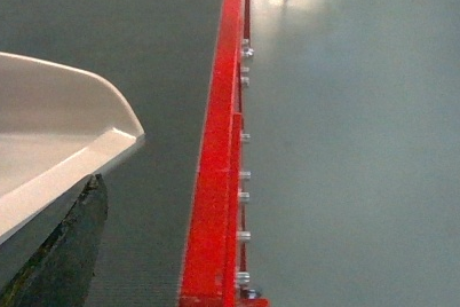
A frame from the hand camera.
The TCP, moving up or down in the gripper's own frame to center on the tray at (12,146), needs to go 0.086 m down.
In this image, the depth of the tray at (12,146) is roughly 0.254 m.
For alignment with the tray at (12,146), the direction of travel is left.
